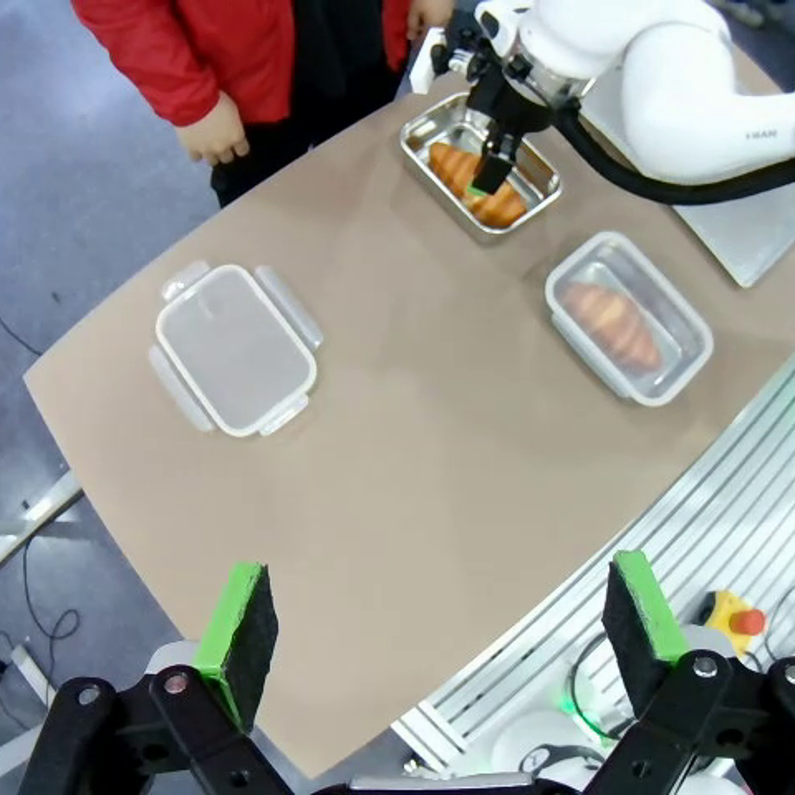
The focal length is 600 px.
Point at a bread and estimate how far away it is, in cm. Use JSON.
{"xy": [611, 318], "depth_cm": 66.4}
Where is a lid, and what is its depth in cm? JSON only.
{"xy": [226, 335], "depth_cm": 65.0}
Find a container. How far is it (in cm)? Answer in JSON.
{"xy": [608, 264], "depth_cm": 69.5}
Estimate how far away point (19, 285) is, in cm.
147.9
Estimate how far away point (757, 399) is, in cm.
85.6
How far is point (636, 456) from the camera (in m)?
0.672
